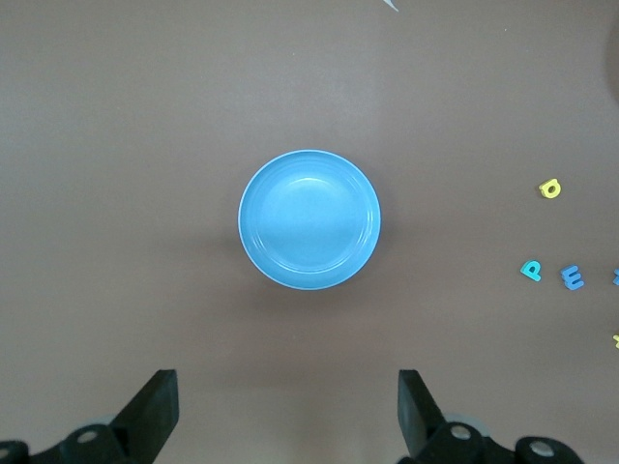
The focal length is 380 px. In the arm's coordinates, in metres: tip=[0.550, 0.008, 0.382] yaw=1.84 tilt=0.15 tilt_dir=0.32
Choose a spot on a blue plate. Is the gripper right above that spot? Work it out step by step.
Blue plate: pixel (308, 210)
Going straight down, the gripper lands at: (303, 216)
Gap right in the picture ≈ 0.008 m
Gap up in the picture ≈ 0.009 m
Picture right, in the arm's axes = (cos(yaw), sin(yaw)) = (cos(1.84), sin(1.84)) = (-0.266, 0.964)
Picture up, in the arm's axes = (-sin(yaw), cos(yaw)) = (-0.964, -0.266)
Move = gap right × picture right + gap up × picture up = 0.008 × (-0.266, 0.964) + 0.009 × (-0.964, -0.266) = (-0.011, 0.005) m
Target = tip + move = (0.550, 0.008) + (-0.011, 0.005) = (0.539, 0.013) m
Length of the move = √((-0.011)² + 0.005²) = 0.012 m
Lined up (within 0.02 m)? 0.012 < 0.02, so yes
